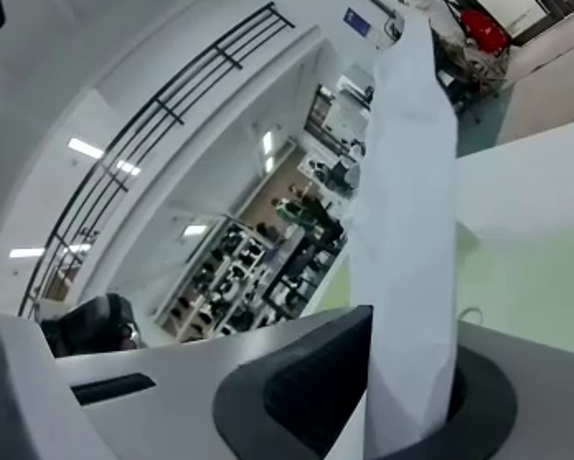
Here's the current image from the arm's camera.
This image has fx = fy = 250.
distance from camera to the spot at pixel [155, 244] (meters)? Approximately 4.579 m.
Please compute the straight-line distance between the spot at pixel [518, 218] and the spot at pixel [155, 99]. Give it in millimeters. That's roughly 4519 mm.
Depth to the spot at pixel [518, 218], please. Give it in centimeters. The camera is 16.9 cm from the spot at pixel [518, 218].
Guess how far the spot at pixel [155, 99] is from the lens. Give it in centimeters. I'd estimate 356.6 cm.
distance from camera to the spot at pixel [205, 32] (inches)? That's 143.5 in.
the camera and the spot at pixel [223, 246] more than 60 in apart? yes
